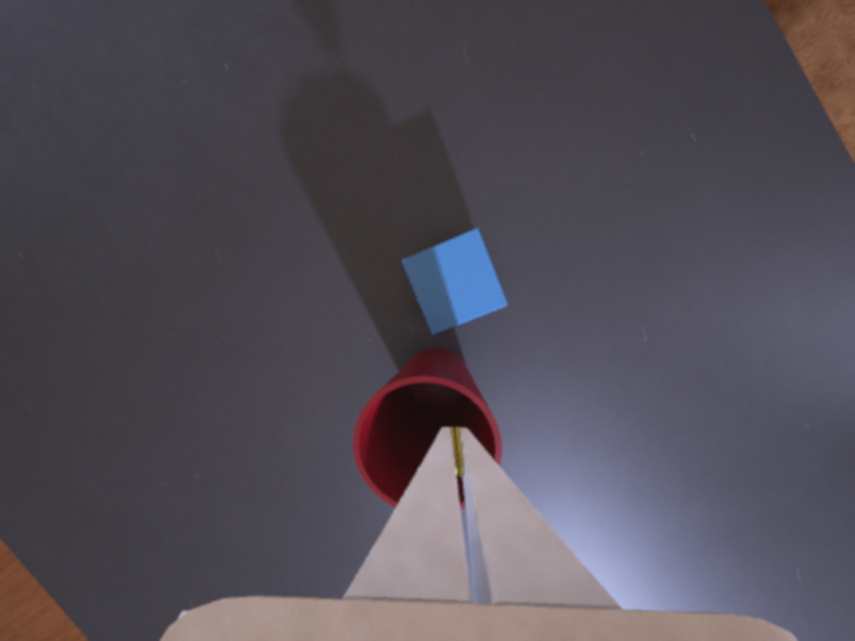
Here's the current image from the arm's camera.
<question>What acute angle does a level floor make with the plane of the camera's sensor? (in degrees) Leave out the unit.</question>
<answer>10</answer>
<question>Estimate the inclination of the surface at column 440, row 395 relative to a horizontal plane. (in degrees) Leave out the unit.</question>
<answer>0</answer>
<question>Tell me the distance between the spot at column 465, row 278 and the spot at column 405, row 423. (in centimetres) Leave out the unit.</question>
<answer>10.6</answer>
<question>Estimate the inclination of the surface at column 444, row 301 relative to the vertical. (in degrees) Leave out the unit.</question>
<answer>90</answer>
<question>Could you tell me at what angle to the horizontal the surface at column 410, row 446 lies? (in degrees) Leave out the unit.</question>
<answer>84</answer>
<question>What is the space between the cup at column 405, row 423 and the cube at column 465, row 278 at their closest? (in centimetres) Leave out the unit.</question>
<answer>1.4</answer>
